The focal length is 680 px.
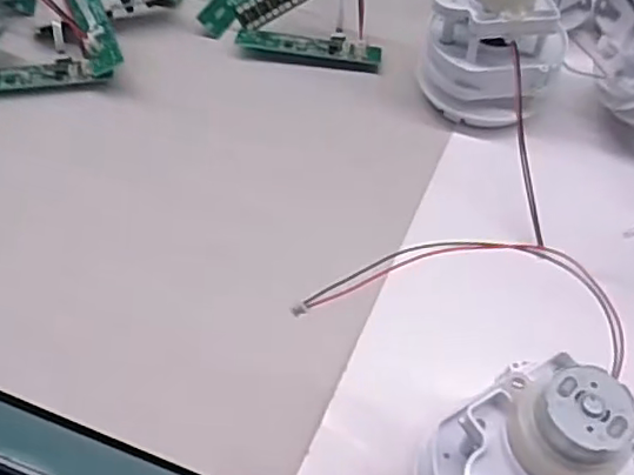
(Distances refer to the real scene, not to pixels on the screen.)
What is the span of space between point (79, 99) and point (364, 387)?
0.719ft

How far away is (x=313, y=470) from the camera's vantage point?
0.243m

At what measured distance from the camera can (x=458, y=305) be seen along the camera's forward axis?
0.285 metres

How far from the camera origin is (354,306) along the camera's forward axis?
285 mm

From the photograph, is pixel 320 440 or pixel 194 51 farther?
pixel 194 51

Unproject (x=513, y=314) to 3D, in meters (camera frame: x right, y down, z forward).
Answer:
(0.081, 0.032, 0.281)

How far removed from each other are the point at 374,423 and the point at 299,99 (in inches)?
7.70

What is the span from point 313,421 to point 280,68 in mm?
213

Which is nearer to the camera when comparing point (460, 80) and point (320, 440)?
point (320, 440)

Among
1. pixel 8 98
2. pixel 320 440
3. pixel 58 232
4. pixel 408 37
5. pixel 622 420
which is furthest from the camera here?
pixel 408 37

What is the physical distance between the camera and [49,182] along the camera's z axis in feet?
1.097

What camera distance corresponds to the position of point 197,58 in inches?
15.25

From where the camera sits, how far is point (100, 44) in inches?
14.18

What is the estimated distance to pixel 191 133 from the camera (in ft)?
1.195

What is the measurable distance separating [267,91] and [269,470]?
0.714 feet

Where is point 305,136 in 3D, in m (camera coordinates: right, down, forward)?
(-0.006, -0.055, 0.367)

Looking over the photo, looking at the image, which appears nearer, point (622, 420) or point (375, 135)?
point (622, 420)

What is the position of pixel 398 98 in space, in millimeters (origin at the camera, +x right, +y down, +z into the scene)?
(45, -77, 374)

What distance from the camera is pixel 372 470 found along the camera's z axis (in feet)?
0.811

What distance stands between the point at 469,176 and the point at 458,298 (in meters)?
0.077

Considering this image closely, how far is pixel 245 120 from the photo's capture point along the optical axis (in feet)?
1.223

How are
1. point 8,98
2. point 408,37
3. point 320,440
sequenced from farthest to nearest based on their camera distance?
1. point 408,37
2. point 8,98
3. point 320,440

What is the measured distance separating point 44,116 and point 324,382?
0.677 feet
